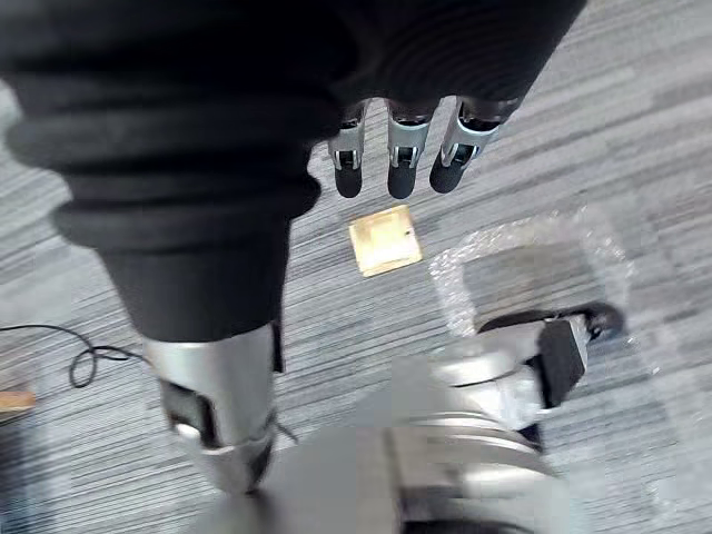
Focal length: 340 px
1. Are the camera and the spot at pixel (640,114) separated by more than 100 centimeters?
No
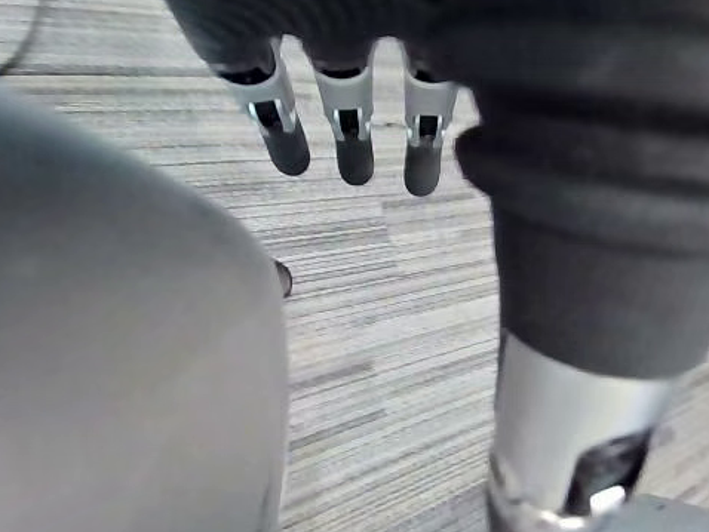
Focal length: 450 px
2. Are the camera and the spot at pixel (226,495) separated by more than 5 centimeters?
Yes
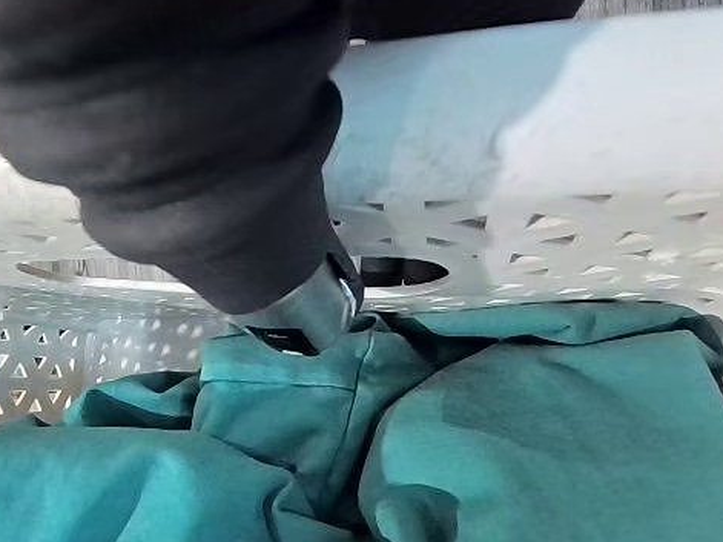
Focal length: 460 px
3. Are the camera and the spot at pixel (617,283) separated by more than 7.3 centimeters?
Yes
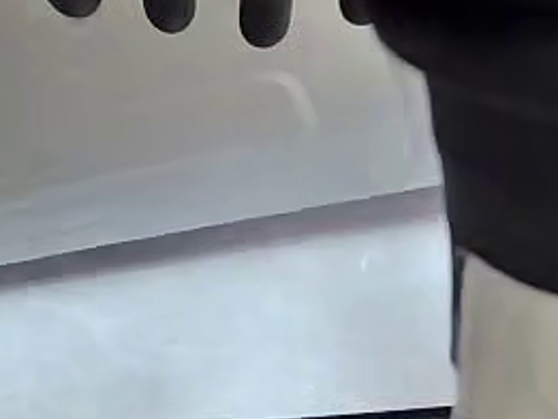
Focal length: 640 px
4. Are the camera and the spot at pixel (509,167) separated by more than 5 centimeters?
Yes
